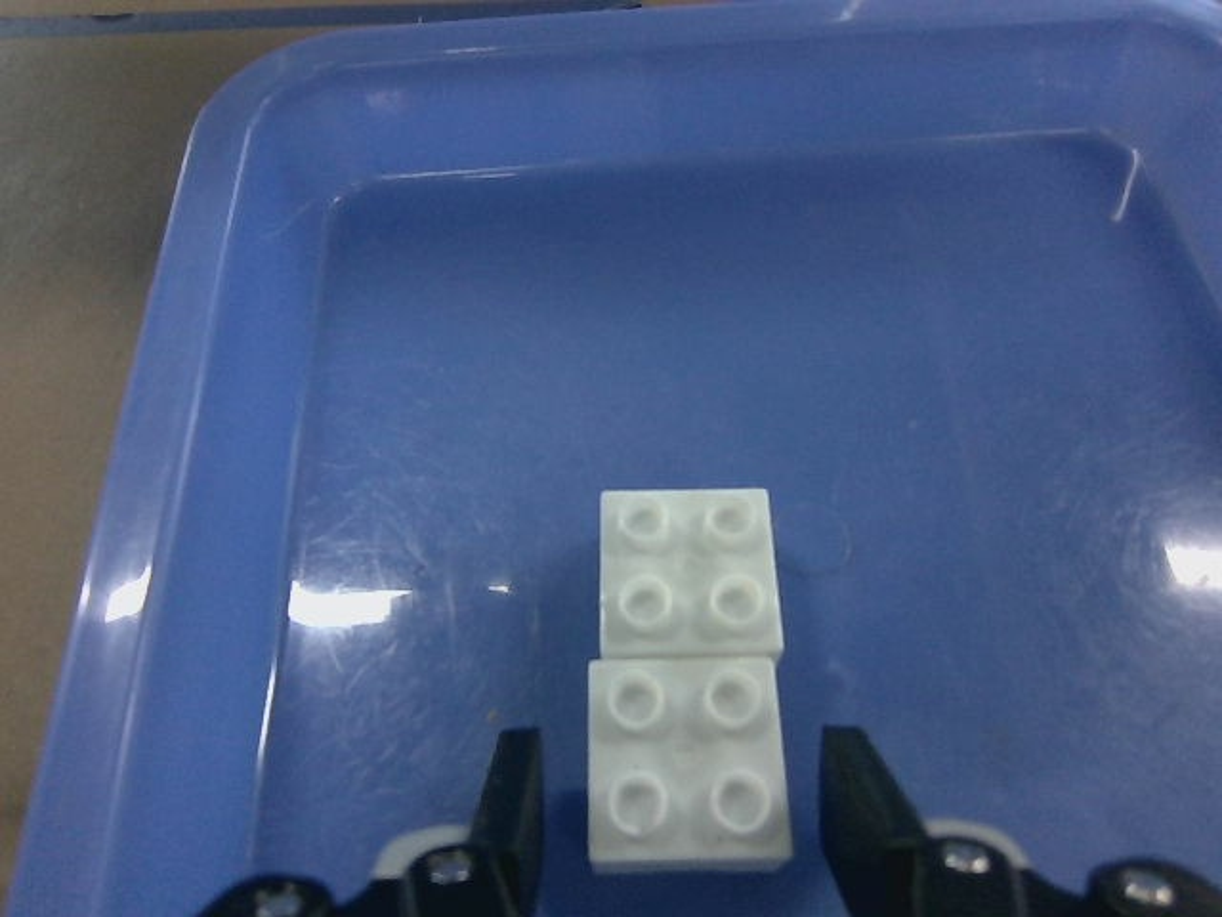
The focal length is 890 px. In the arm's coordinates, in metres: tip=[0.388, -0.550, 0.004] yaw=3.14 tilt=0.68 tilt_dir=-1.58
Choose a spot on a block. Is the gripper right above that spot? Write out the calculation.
Block: pixel (690, 793)
Spot straight below the gripper: (680, 778)
Gap right in the image ≈ 0.001 m
Gap up in the image ≈ -0.007 m
Image right, in the arm's axes = (cos(yaw), sin(yaw)) = (cos(3.14), sin(3.14)) = (-1.000, 0.002)
Image up, in the arm's axes = (-sin(yaw), cos(yaw)) = (-0.002, -1.000)
Move = gap right × image right + gap up × image up = 0.001 × (-1.000, 0.002) + (-0.007) × (-0.002, -1.000) = (-0.001, 0.007) m
Goal = tip + move = (0.388, -0.550) + (-0.001, 0.007) = (0.387, -0.543) m
Distance to move = √((-0.001)² + 0.007²) = 0.007 m
Lined up (within 0.02 m)? 0.007 < 0.02, so yes
